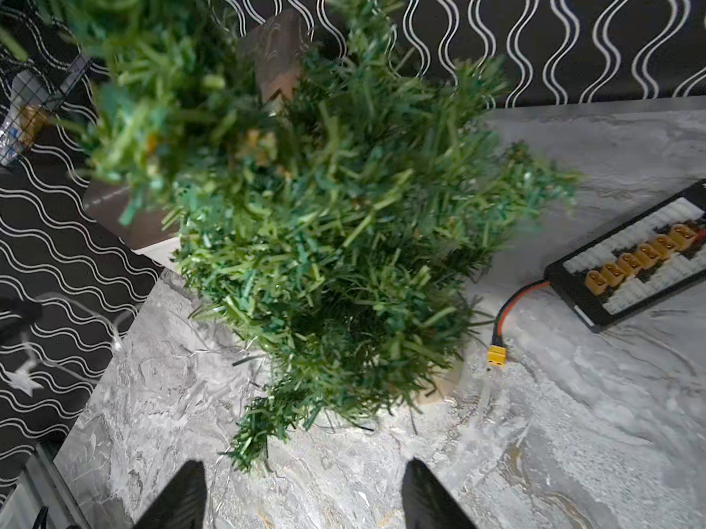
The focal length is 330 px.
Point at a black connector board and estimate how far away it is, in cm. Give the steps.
Pixel: (700, 231)
Edge pixels: (645, 211), (684, 287)
Size in the image = √((684 - 645)² + (287 - 211)²) = 85 px
True size ≈ 7.0 cm
Distance = focal length · true size / size in the image = 330 · 7.0 / 85 = 27.2 cm
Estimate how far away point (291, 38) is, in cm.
37.6
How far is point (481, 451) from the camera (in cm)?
30.4
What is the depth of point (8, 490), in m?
0.604
